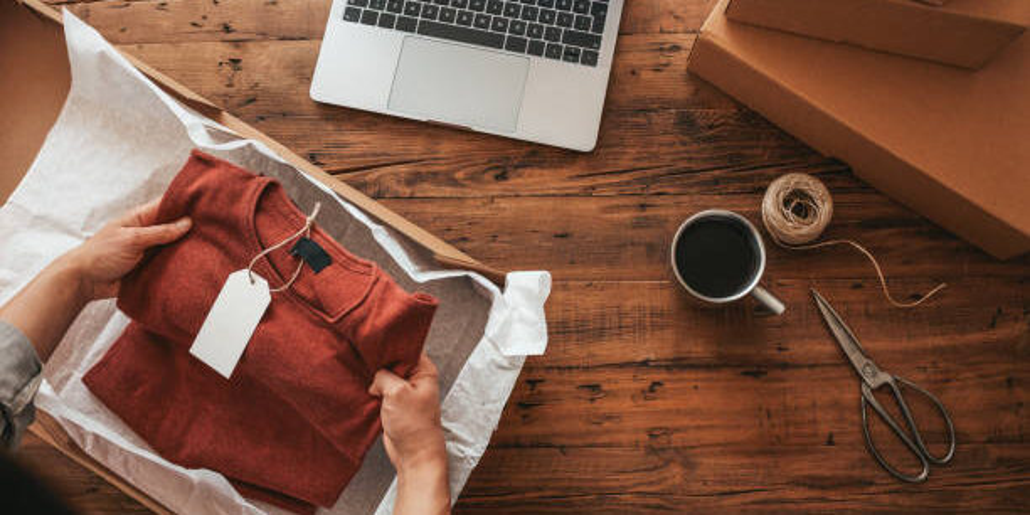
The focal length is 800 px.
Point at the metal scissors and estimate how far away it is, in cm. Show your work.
Pixel: (870, 399)
Edges: (813, 290), (928, 475)
Span in the image = sqrt((928 - 813)**2 + (475 - 290)**2) = 218 px
True span ~ 19.5 cm
Depth = focal length * true span / span in the image = 800 * 19.5 / 218 = 71.6 cm
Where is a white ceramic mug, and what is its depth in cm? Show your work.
Pixel: (744, 280)
Edges: (687, 219), (780, 313)
Span in the image = sqrt((780 - 687)**2 + (313 - 219)**2) = 132 px
True span ~ 11.3 cm
Depth = focal length * true span / span in the image = 800 * 11.3 / 132 = 68.5 cm
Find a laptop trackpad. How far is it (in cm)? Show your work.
Pixel: (458, 84)
Edges: (394, 73), (520, 95)
Span in the image = sqrt((520 - 394)**2 + (95 - 73)**2) = 128 px
True span ~ 12.3 cm
Depth = focal length * true span / span in the image = 800 * 12.3 / 128 = 76.9 cm
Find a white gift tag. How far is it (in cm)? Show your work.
Pixel: (231, 322)
Edges: (209, 366), (256, 275)
Span in the image = sqrt((256 - 209)**2 + (366 - 275)**2) = 102 px
True span ~ 8.5 cm
Depth = focal length * true span / span in the image = 800 * 8.5 / 102 = 66.7 cm
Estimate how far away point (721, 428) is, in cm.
73.1
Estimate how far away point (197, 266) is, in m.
0.677
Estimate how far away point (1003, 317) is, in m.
0.737
